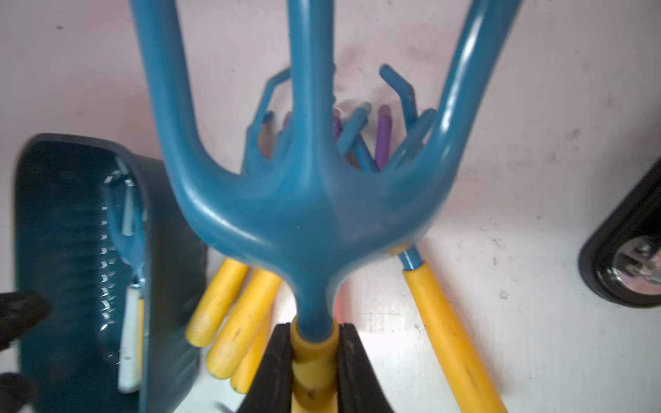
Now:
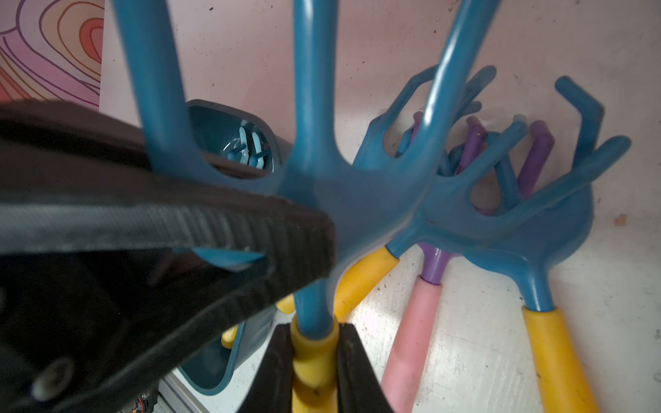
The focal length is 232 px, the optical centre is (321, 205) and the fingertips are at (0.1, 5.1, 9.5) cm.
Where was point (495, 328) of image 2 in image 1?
[391, 294]
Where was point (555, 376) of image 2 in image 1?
[433, 321]
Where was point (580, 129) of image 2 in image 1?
[402, 108]
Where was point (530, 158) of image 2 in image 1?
[379, 136]
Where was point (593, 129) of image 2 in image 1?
[411, 106]
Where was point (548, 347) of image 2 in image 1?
[424, 297]
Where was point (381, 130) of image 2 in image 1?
[255, 134]
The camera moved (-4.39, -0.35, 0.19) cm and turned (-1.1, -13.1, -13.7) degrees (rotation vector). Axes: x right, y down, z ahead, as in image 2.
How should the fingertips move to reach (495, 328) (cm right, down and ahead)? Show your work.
Same point in image 1: (391, 294)
Lens distortion: small
Without the rotation = (391, 294) rotated by (1.1, 13.1, 13.7) degrees = (427, 319)
Disparity in x = 427 - 495 = -68 px
Pixels from centre = 427 - 321 = 106 px
Depth = (focal length * move right - pixels from centre * move ahead) / disparity = (232 * (-4.39) - 106 * 0.19) / (-68) = (-1018.48 - 20.14) / (-68) = -1038.62 / (-68) = 15.3 cm
Right of the camera ~ 11.6 cm
Down from the camera ~ 7.6 cm
Offset = (right, down, depth) - fingertips = (11.6, 7.6, 15.3) - (0.1, 5.1, 9.5) = (11.5, 2.5, 5.8) cm
Between the fingers? no
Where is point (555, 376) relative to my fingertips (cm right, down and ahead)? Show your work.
Same point in image 1: (433, 321)
Lens distortion: small
Without the rotation = (433, 321) rotated by (1.1, 13.1, 13.7) degrees = (469, 364)
Disparity in x = 469 - 555 = -86 px
Pixels from centre = 469 - 321 = 148 px
Depth = (focal length * move right - pixels from centre * move ahead) / disparity = (232 * (-4.39) - 148 * 0.19) / (-86) = (-1018.48 - 28.12) / (-86) = -1046.6 / (-86) = 12.2 cm
Right of the camera ~ 12.4 cm
Down from the camera ~ 8.4 cm
Offset = (right, down, depth) - fingertips = (12.4, 8.4, 12.2) - (0.1, 5.1, 9.5) = (12.3, 3.3, 2.7) cm
Between the fingers? no
